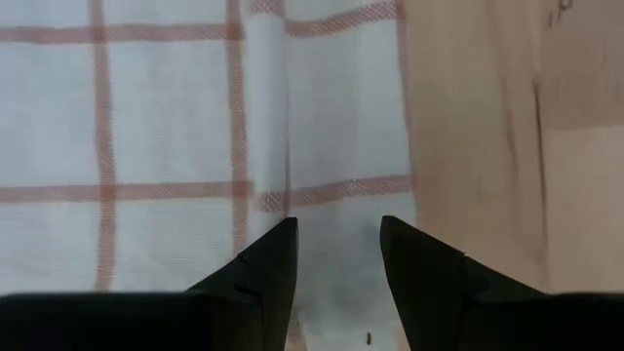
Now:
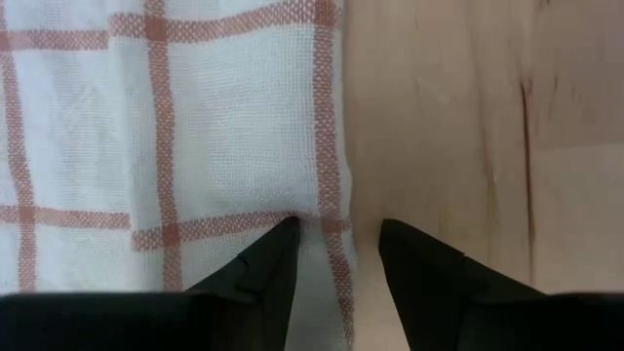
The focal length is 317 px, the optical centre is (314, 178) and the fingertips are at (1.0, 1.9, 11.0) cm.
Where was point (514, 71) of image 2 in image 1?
[529, 69]
